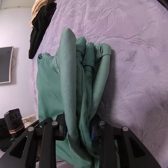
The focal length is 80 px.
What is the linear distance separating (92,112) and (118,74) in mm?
66

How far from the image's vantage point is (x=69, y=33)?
0.268ft

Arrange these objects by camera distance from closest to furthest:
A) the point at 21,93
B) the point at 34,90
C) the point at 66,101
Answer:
the point at 66,101, the point at 34,90, the point at 21,93

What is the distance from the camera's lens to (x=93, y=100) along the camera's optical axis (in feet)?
0.326

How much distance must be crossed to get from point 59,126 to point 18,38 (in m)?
1.852

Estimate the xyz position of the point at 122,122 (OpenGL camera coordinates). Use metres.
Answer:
(0.062, -0.059, -0.105)

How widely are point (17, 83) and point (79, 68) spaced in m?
1.461

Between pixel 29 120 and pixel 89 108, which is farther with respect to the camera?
pixel 29 120

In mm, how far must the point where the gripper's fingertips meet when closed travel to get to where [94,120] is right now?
43

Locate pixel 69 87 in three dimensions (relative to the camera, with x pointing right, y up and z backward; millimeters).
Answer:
(-14, -3, -76)

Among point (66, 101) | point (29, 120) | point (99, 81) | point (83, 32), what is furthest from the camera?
point (29, 120)

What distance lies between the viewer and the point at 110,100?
0.122m

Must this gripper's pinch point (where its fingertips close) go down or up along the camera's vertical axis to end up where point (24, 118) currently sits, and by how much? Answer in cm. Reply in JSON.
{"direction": "down", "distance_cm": 42.8}

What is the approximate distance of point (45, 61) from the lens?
0.675ft

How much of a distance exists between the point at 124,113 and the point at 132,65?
0.230 ft

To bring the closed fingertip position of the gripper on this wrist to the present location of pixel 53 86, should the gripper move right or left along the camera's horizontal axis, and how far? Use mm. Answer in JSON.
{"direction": "left", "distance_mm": 64}

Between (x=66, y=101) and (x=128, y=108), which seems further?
(x=128, y=108)

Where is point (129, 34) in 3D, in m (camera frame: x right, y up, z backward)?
(0.068, 0.073, -0.086)

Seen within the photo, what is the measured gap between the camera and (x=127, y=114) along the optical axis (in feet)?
0.329

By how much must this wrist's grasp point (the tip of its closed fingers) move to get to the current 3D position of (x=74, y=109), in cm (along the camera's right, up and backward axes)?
(-0.1, 1.7, 4.8)

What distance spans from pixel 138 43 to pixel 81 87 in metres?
0.099

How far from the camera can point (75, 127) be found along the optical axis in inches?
3.07

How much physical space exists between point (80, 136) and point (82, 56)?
4.22 inches

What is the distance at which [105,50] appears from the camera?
0.108 metres

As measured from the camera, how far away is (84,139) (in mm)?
78

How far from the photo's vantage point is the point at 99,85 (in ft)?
0.324

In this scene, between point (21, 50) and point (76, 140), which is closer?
point (76, 140)
